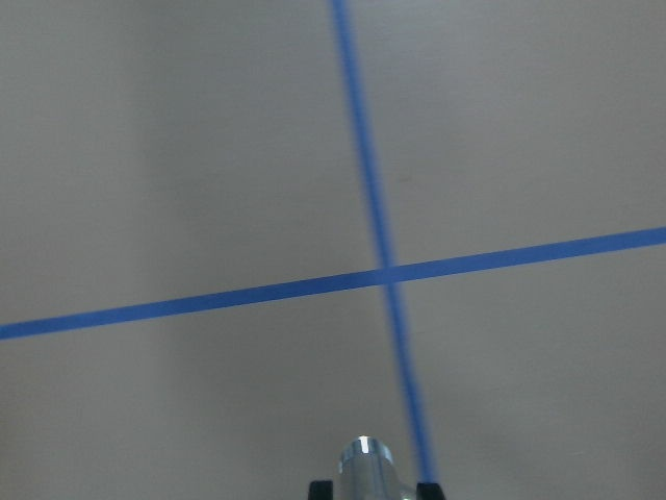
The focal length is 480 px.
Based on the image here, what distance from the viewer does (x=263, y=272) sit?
311mm

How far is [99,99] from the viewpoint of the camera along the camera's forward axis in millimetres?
311

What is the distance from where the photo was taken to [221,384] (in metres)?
0.319

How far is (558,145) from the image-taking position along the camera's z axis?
291mm

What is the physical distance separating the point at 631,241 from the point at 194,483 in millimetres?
323

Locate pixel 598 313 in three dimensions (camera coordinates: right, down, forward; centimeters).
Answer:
(16.4, 4.0, 29.7)

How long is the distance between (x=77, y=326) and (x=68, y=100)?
0.150m

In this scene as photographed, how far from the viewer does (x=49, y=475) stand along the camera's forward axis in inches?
13.16

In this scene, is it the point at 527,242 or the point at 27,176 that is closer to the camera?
the point at 527,242

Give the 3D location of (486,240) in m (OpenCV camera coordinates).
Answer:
(0.095, -0.005, 0.298)

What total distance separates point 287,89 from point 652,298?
0.260 meters

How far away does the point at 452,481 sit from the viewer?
312 millimetres

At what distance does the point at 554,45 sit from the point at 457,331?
0.183 meters

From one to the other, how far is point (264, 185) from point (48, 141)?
148mm

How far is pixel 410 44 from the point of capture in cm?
29.2

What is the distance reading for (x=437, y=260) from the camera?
0.988 feet

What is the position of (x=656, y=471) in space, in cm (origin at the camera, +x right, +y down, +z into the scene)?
(20.4, 14.1, 30.2)

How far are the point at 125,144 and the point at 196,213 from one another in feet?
0.211

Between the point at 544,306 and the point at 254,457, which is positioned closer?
the point at 544,306

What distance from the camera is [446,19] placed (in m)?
0.289
